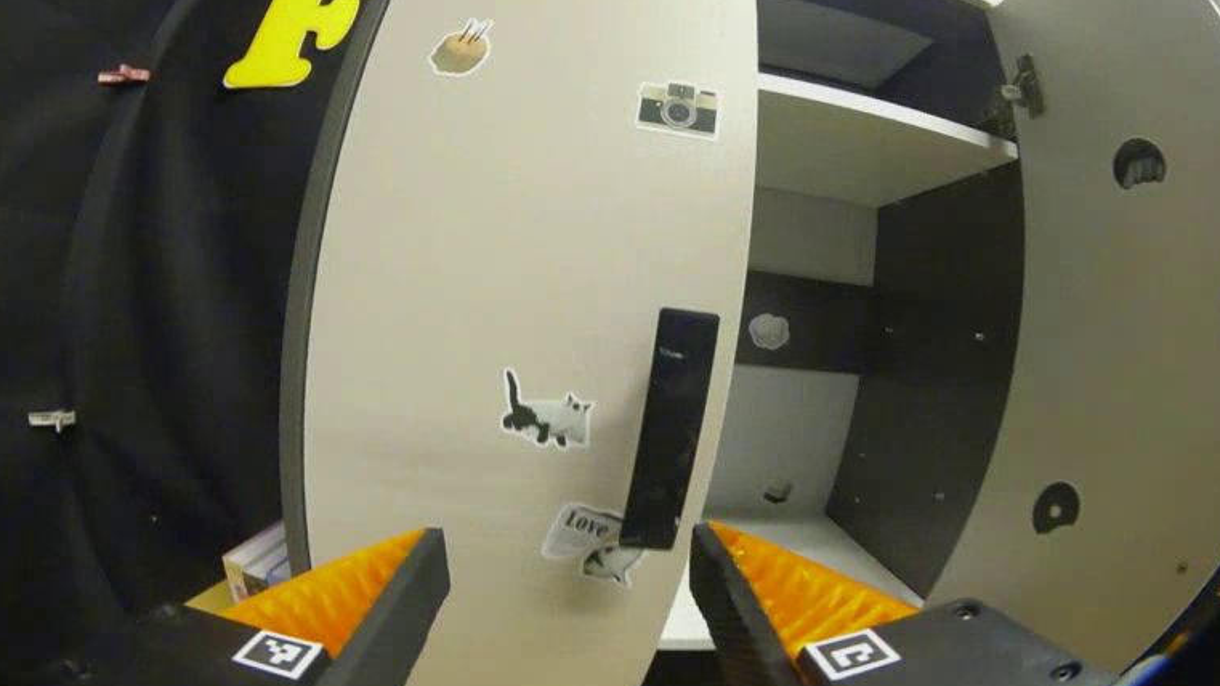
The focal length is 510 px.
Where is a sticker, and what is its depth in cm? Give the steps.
Location: (547, 420)
Endpoints: (507, 400), (588, 431)
Span in the image = sqrt((588 - 507)**2 + (431 - 400)**2) = 87 px
Actual span ~ 5.0 cm
Distance from the camera = focal length * actual span / span in the image = 510 * 5.0 / 87 = 29.3 cm
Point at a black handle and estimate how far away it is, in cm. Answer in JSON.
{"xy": [682, 353], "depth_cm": 24.1}
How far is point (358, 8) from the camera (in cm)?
71.5
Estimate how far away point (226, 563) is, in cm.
39.4
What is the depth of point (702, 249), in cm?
27.9
